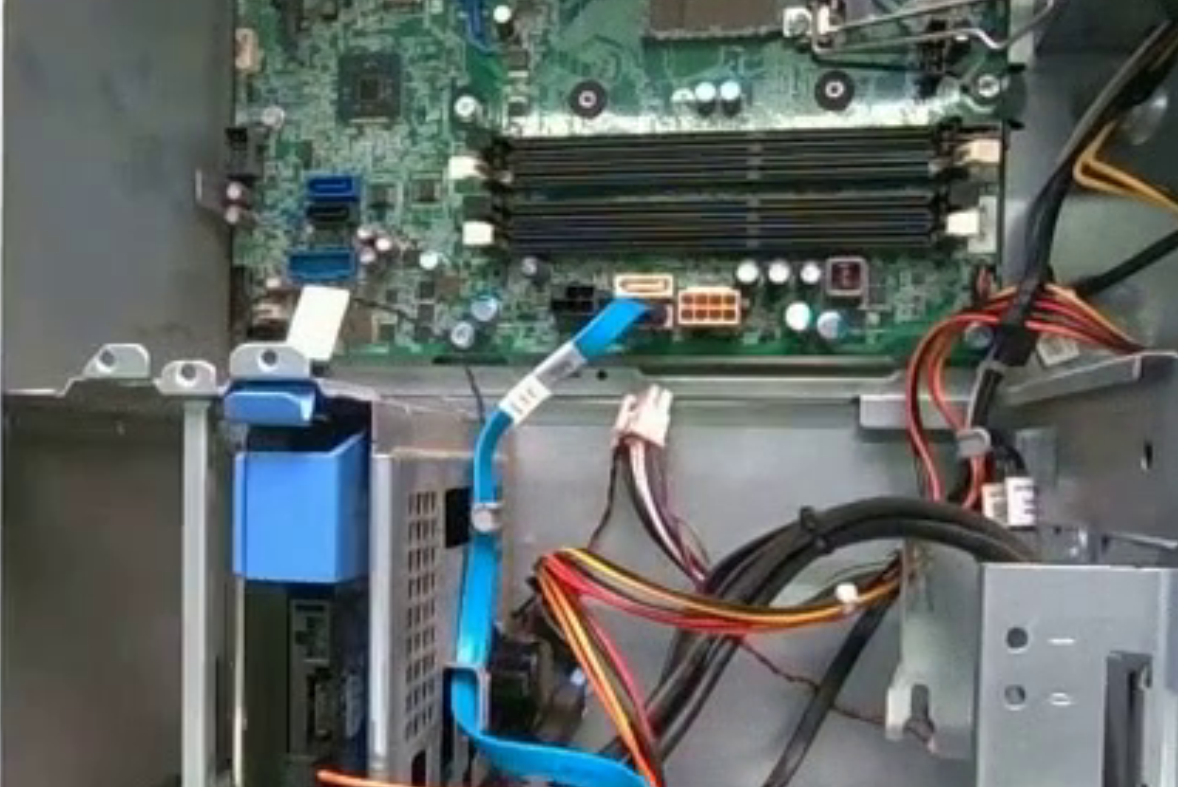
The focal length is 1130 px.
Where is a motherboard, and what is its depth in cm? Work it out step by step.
Position in the image: (580, 52)
Endpoints: (237, 80), (1011, 80)
Size in pixels = 1011 - 237 = 774 px
Physical size ~ 24.6 cm
Depth = focal length * physical size / size in pixels = 1130 * 24.6 / 774 = 35.9 cm
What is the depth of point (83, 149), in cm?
30.4
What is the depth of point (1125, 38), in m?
0.33
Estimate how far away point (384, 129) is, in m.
0.37
